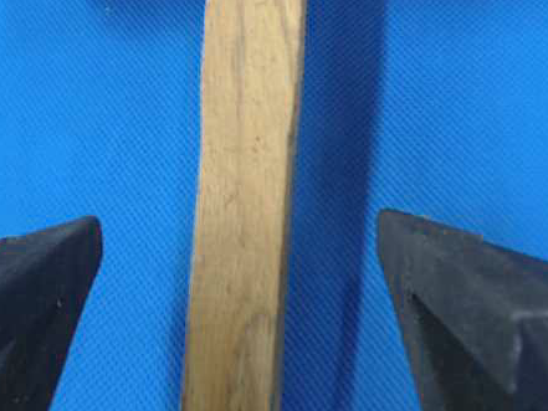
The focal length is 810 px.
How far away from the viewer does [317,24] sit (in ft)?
0.589

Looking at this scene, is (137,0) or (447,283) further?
(137,0)

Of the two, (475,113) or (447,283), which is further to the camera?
(475,113)

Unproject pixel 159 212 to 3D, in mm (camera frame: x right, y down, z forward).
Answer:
(-23, 1, 161)

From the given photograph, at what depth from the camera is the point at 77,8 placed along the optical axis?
181mm

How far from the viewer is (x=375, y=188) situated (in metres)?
0.166

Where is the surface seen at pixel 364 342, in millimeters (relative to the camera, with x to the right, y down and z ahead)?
(17, 26, 156)

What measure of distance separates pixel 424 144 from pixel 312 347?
0.157 ft

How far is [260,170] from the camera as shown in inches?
6.06

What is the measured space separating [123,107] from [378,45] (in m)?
0.057

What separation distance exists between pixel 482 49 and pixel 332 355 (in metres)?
0.073

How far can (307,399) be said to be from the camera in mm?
155

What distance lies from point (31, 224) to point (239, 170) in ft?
0.148

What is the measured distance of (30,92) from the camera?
0.175 m

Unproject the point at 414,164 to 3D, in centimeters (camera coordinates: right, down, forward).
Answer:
(2.9, -0.8, 16.7)

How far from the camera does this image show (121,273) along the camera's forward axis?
0.519 ft

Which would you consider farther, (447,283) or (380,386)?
(380,386)

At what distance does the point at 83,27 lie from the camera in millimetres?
179

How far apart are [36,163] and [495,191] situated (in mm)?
94

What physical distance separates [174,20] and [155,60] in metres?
0.010

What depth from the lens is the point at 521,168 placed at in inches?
6.47
